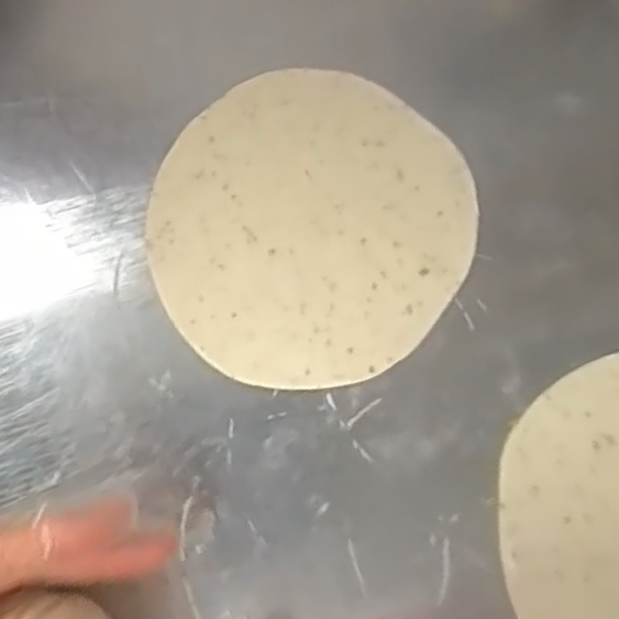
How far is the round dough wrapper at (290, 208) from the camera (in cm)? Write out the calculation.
Edges: (144, 227), (478, 227)
Actual size ≈ 13.8 cm
Apparent size = 478 − 144 = 334 px
Focal length ≈ 780 px
Depth = focal length × actual size / apparent size = 780 × 13.8 / 334 = 32.2 cm
